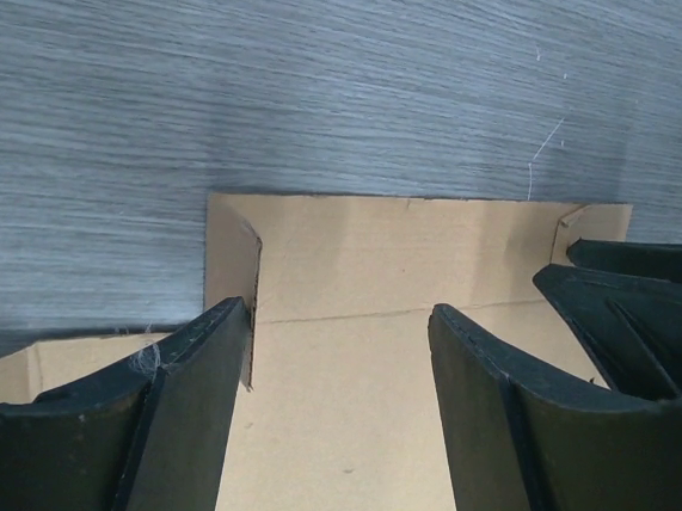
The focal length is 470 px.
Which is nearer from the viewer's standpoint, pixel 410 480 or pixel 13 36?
pixel 13 36

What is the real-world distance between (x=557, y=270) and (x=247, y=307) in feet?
0.500

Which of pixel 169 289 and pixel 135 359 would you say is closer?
pixel 135 359

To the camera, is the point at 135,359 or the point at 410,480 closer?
the point at 135,359

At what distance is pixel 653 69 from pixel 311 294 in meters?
0.233

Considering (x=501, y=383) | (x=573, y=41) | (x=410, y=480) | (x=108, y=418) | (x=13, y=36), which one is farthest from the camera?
(x=410, y=480)

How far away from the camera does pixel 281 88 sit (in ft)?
0.626

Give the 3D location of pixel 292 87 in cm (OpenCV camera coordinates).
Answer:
(-2.0, -6.9, 19.2)

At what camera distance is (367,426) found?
25.7 cm

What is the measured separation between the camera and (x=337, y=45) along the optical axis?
19.4 cm

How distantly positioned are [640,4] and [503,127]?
0.106 m

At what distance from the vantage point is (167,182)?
0.185 m

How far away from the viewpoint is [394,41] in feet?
0.666

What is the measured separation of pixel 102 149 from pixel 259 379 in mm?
122

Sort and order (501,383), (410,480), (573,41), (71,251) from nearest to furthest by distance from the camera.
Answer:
(501,383)
(71,251)
(573,41)
(410,480)

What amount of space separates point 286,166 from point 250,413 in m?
0.120

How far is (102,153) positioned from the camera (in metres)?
0.174

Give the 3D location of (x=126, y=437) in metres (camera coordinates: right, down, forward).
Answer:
(-0.032, 0.027, 0.068)

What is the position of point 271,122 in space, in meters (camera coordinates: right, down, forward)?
(-0.029, -0.055, 0.193)

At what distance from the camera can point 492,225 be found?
0.250m

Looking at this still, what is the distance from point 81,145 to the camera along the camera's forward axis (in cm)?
17.0

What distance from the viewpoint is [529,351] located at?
289mm

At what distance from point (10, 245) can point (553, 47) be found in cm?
25.9
